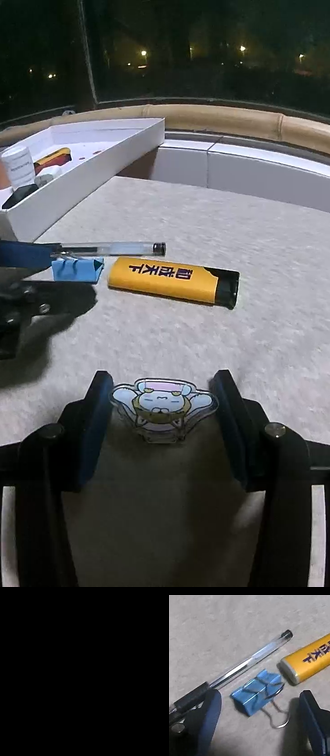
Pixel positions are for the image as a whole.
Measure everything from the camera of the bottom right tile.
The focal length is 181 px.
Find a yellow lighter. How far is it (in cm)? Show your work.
Position in the image: (320, 659)
Edges: (312, 642), (326, 667)
Size in pixels = √((326 − 312)² + (667 − 642)²) = 29 px
True size ≈ 2.4 cm
Distance = focal length × true size / size in pixels = 181 × 2.4 / 29 = 15.0 cm
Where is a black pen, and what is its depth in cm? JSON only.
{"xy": [232, 673], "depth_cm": 14.0}
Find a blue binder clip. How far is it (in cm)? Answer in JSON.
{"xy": [256, 694], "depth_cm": 11.8}
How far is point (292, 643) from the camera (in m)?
0.160
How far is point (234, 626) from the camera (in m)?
0.169
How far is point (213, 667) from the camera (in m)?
0.143
